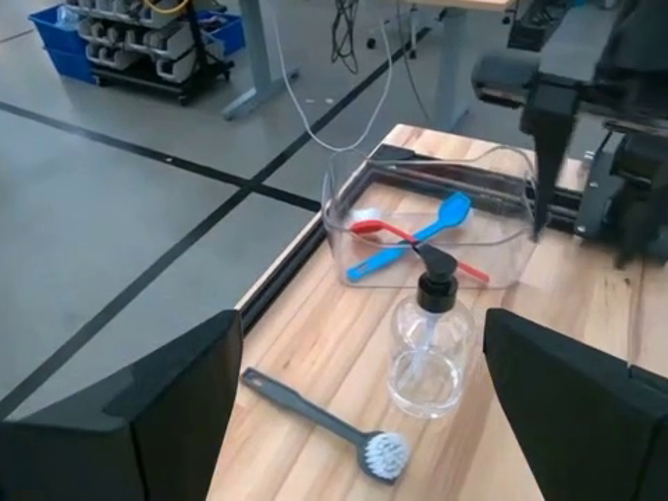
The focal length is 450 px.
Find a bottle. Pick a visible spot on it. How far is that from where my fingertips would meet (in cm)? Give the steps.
Where the fingertips would meet: pixel (368, 333), depth ≈ 11.0 cm
Bottle: pixel (432, 322), depth ≈ 36.5 cm
Forward = object depth - fingertip depth = 36.5 - 11.0 = 25.5 cm
Right of the fingertips ≈ 7.5 cm
Down from the fingertips ≈ 3.6 cm
Total distance = √(forward² + right² + down²) = √(25.5² + 7.5² + 3.6²) = 26.8 cm
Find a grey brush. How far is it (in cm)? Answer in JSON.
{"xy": [383, 450], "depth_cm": 39.2}
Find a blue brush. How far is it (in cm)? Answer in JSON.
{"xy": [454, 210], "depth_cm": 60.9}
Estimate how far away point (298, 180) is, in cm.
219.8
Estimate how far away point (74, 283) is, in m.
1.819
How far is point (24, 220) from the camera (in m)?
2.134
